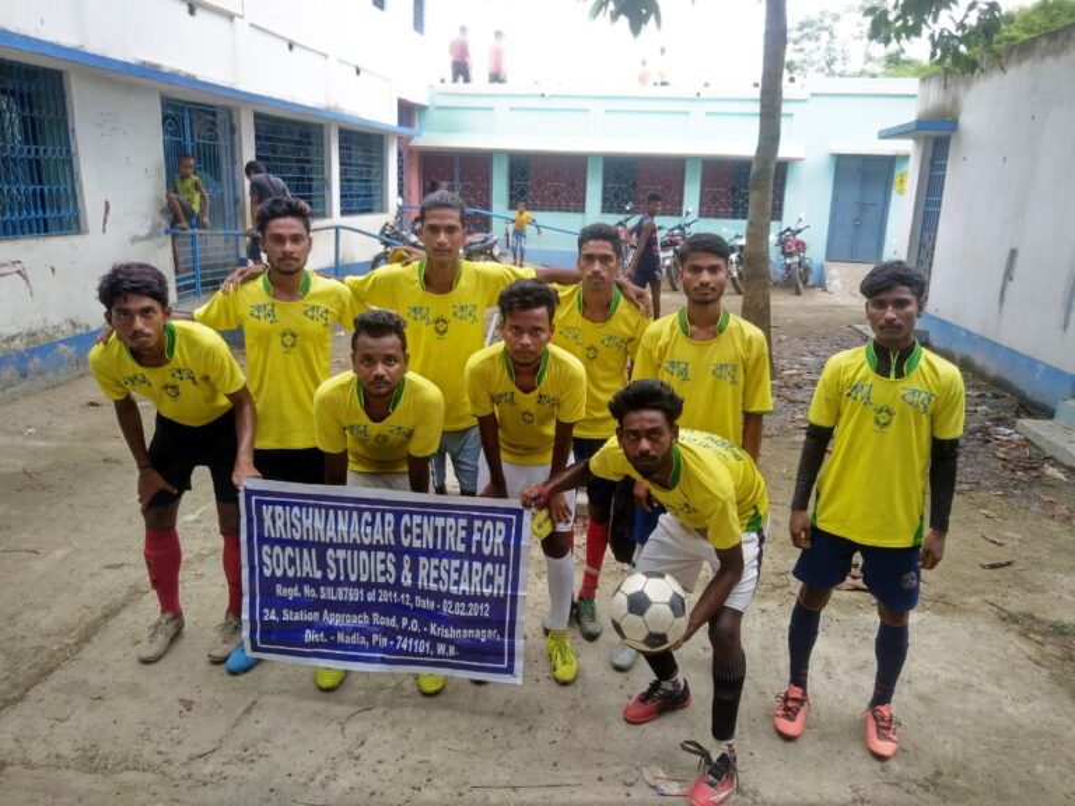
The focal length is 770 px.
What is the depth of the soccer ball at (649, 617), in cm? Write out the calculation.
Edge pixels: (649, 571), (649, 653)
Physical span ≈ 26.1 cm
Span in the image = 653 - 571 = 82 px
Distance = focal length × physical span / span in the image = 770 × 26.1 / 82 = 245.1 cm
